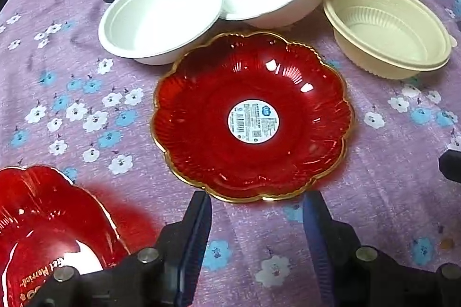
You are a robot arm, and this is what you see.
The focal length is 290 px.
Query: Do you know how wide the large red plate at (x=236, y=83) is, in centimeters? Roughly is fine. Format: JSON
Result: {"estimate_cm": 17}
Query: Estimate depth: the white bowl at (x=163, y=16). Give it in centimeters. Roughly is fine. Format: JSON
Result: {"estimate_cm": 31}
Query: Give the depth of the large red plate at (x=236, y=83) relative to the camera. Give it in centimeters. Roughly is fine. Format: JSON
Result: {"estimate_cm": 28}
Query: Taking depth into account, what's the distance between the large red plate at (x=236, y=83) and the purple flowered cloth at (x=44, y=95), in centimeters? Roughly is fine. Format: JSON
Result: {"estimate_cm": 22}
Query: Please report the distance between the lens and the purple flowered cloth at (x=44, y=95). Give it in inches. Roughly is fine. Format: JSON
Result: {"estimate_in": 10}
